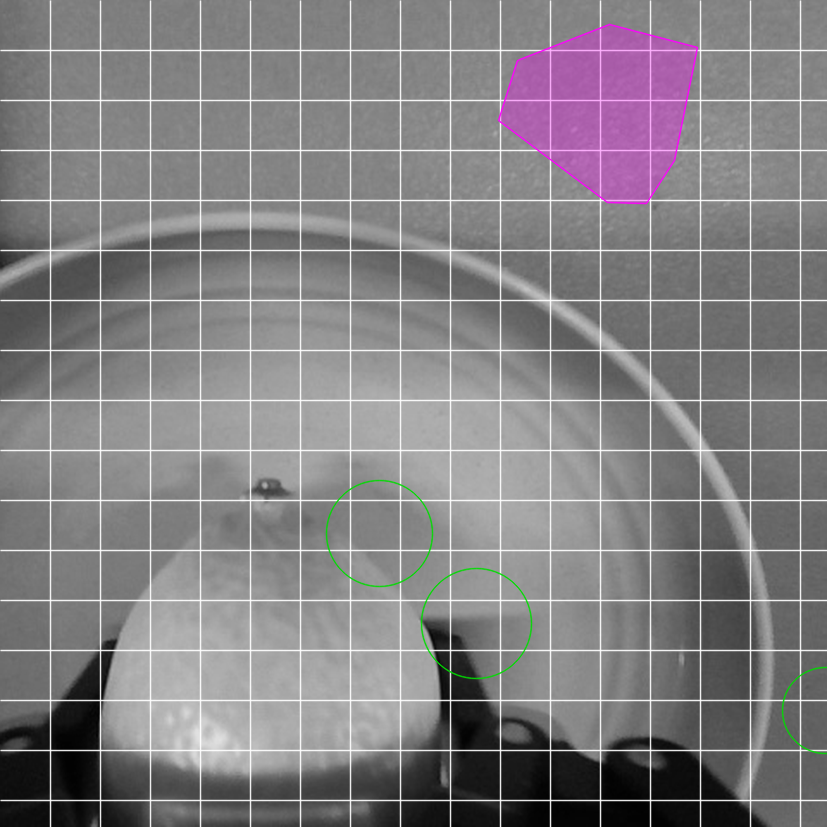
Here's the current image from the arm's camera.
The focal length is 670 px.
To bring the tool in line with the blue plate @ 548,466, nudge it right.
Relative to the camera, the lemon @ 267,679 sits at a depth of 9.8 cm.
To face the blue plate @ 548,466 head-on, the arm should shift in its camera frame up.
